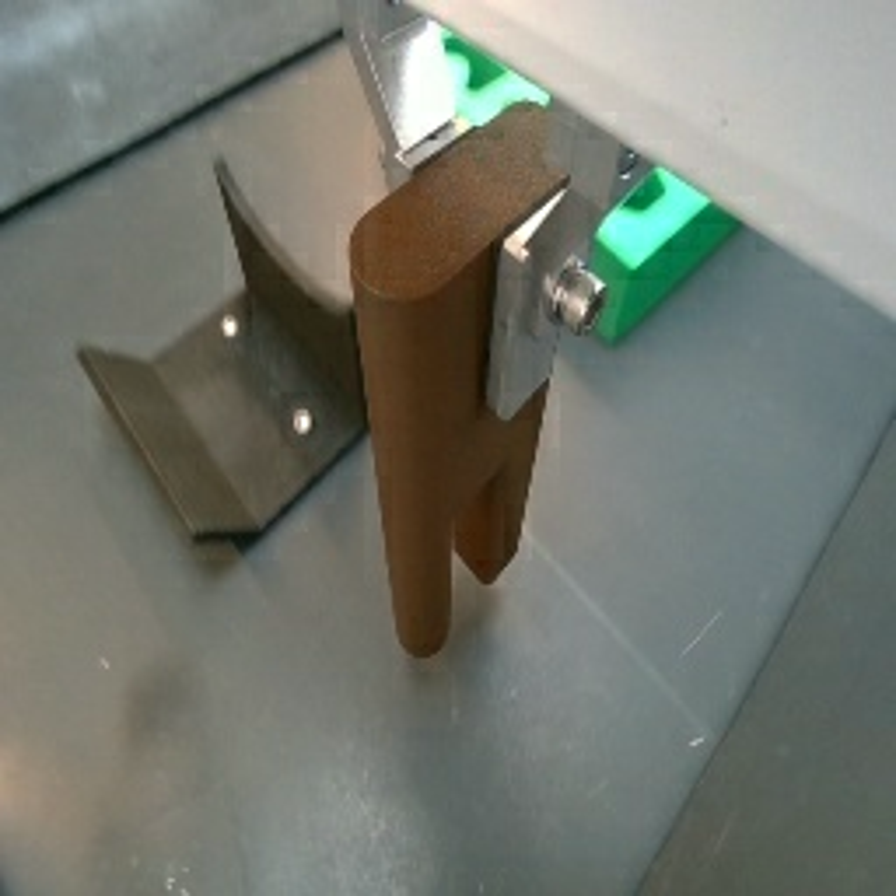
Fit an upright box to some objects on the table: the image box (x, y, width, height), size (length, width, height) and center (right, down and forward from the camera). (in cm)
1. black metal bracket: [77, 161, 291, 378]; [11.6, 10.4, 5.7]; [-11.9, -2.8, 29.2] cm

